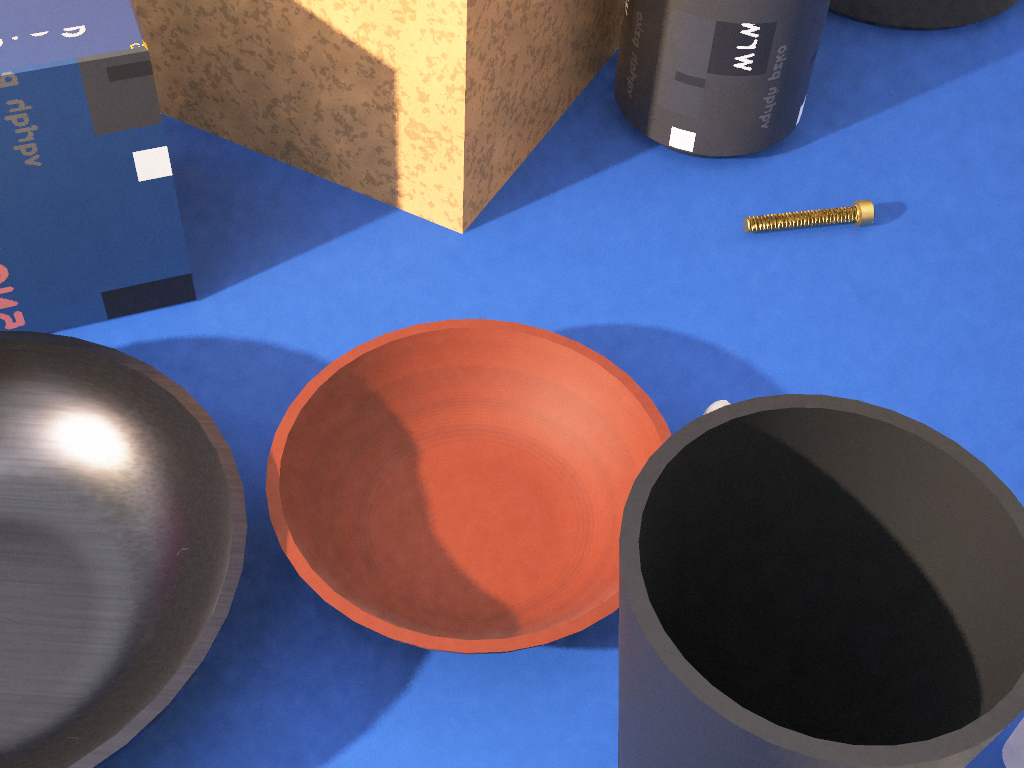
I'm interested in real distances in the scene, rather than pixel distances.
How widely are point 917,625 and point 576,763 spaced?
0.085m

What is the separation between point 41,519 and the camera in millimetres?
319

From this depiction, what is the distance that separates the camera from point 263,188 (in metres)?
0.406

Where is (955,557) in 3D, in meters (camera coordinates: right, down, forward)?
(0.075, 0.029, 0.227)

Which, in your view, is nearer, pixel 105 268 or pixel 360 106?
pixel 105 268

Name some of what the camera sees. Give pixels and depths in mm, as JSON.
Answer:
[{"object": "bolt", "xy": [813, 217], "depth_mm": 399}]

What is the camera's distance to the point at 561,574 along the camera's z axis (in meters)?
0.315

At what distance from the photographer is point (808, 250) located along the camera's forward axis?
1.306 feet

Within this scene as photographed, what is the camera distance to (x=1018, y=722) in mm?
300

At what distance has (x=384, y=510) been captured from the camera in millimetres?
325

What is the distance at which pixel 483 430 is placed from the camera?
0.341m

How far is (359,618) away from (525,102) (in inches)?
7.20

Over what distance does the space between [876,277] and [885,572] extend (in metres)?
0.167

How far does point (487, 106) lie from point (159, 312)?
4.23 inches

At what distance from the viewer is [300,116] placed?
1.299 ft

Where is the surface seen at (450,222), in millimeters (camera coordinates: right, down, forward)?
(-18, -48, 395)

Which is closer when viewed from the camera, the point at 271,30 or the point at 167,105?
the point at 271,30

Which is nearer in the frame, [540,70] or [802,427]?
[802,427]
